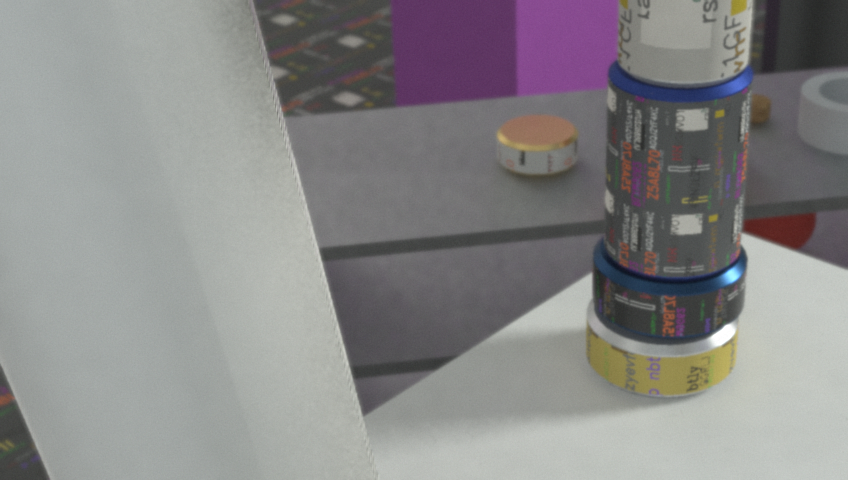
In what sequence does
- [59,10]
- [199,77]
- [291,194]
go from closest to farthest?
[59,10], [199,77], [291,194]

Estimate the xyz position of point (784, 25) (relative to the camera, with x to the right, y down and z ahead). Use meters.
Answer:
(0.802, -0.477, 3.141)

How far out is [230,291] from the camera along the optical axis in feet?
0.954

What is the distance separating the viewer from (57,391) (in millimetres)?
298

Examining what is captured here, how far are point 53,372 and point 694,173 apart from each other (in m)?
0.477

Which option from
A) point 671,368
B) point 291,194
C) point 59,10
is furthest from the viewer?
point 671,368

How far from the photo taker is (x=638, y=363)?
0.767 meters

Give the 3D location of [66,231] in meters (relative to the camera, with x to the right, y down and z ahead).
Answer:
(-0.069, -0.002, 0.272)

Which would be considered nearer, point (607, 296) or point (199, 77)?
point (199, 77)

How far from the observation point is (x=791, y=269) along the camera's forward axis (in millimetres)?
894

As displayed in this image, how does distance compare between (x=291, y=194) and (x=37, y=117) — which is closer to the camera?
(x=37, y=117)

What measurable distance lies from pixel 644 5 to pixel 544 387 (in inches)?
8.95

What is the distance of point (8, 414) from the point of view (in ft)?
7.719

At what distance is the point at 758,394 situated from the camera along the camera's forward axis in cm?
77.8

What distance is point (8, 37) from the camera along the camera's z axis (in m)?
0.250

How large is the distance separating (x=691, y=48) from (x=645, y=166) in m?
0.068

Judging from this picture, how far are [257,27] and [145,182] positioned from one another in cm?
4.7

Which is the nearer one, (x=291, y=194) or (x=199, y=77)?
(x=199, y=77)

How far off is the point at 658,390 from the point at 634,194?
0.114 metres

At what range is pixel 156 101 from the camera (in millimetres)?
265

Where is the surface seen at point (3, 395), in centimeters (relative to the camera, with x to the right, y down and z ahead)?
(-71.6, 26.5, 240.2)

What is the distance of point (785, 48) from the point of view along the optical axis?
10.425 ft

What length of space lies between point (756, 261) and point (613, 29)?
2347 millimetres
